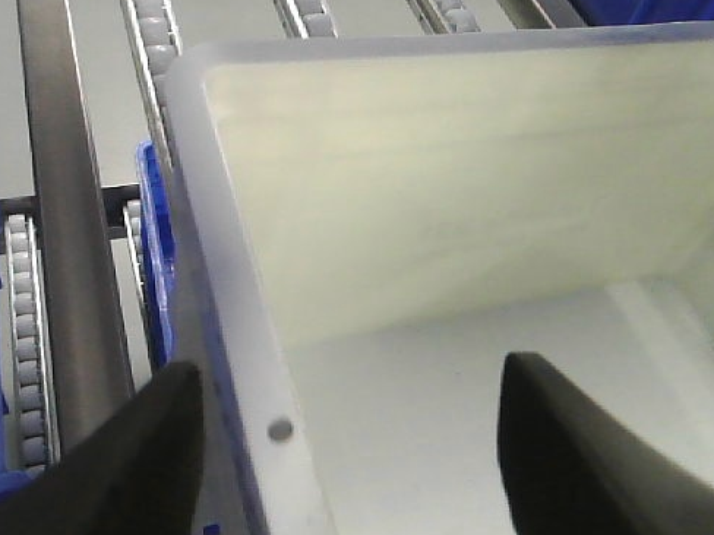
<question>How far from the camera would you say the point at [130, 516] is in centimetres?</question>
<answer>8.3cm</answer>
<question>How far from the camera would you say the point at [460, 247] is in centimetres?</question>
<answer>41.0cm</answer>
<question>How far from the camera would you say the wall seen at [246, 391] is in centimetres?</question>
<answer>17.7cm</answer>
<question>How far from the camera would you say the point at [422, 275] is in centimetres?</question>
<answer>42.3cm</answer>
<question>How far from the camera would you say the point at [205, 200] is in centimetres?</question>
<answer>21.6cm</answer>
